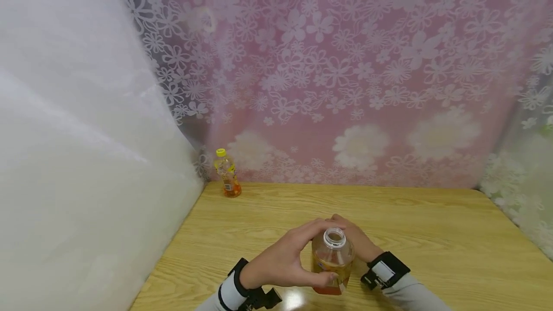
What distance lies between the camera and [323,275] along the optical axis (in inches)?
11.83

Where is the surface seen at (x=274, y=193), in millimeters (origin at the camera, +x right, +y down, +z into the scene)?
(8, 161, 789)

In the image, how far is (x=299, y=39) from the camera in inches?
20.19

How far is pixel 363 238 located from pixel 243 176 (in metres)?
0.499

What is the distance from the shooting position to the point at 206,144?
0.762 meters

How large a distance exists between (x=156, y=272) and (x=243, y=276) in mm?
391

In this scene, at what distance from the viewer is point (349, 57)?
521 mm

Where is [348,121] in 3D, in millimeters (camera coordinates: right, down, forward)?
(234, -118, 639)

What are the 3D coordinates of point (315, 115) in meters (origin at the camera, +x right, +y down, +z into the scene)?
(0.132, -0.136, 0.635)

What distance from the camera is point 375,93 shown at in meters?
0.575

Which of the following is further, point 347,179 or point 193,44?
point 347,179

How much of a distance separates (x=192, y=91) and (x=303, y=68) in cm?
32.4

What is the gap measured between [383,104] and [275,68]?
1.060 ft

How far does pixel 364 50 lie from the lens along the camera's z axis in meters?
0.509

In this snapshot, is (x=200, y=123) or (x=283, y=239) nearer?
(x=283, y=239)

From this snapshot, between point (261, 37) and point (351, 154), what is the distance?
482 millimetres

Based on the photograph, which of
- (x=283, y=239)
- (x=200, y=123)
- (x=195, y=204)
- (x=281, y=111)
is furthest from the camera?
(x=195, y=204)

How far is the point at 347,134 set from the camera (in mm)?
669

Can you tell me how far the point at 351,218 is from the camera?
66.6cm

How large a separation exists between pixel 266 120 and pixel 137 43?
15.10 inches

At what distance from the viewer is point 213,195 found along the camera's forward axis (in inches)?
31.76

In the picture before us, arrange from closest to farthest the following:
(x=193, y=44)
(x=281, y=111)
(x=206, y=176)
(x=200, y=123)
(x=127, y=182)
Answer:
1. (x=127, y=182)
2. (x=193, y=44)
3. (x=281, y=111)
4. (x=200, y=123)
5. (x=206, y=176)
